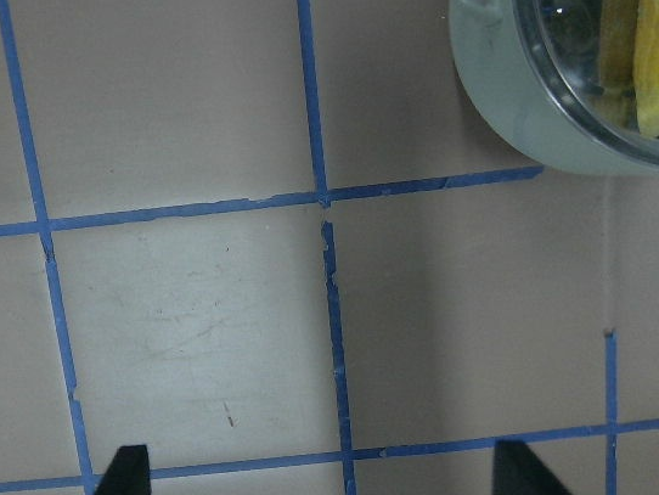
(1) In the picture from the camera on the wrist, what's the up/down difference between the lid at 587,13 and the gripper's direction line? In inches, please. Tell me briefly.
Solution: Nudge it 8.0 inches up.
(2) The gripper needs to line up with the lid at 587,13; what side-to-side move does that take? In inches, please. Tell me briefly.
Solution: Probably 8.4 inches right.
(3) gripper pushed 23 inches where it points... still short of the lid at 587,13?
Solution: nope
